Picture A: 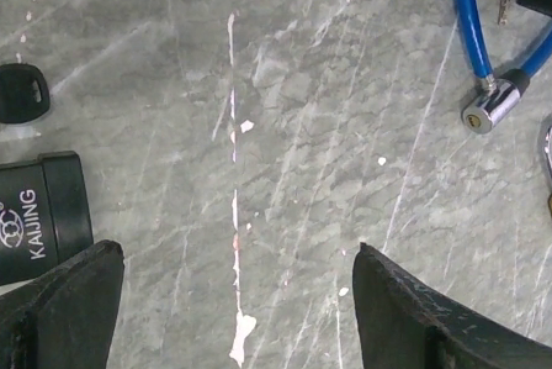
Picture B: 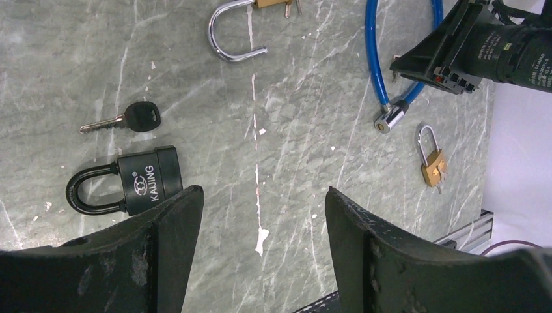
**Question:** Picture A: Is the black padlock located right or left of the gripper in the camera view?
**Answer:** Left

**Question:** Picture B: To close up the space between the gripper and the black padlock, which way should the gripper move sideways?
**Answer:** Left

